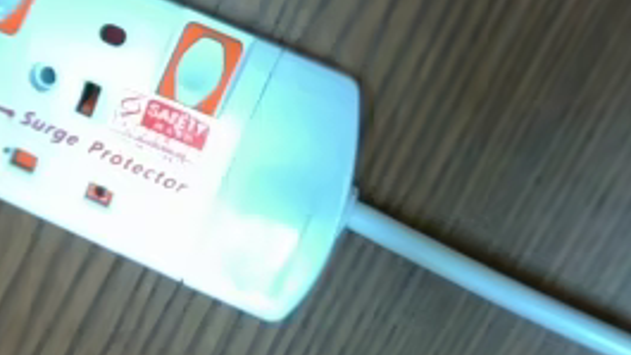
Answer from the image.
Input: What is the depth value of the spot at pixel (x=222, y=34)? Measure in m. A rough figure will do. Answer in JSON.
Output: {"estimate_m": 0.19}
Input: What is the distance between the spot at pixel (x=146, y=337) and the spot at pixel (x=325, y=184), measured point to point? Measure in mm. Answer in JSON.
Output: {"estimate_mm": 80}
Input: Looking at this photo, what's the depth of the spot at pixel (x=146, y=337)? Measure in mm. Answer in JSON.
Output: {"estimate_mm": 229}
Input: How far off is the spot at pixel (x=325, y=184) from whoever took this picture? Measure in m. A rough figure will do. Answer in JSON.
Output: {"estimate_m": 0.19}
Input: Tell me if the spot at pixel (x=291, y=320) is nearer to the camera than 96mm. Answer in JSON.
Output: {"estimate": false}
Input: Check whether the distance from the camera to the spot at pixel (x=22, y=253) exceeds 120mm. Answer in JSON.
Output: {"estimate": true}
